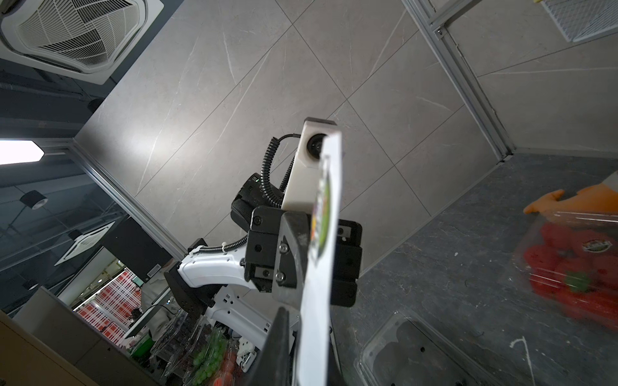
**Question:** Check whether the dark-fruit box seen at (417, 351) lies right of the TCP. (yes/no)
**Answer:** Yes.

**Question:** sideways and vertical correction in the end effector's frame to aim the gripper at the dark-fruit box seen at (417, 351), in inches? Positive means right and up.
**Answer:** 7.7, -11.3

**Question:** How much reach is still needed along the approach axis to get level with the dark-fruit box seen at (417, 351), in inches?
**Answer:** 5.8

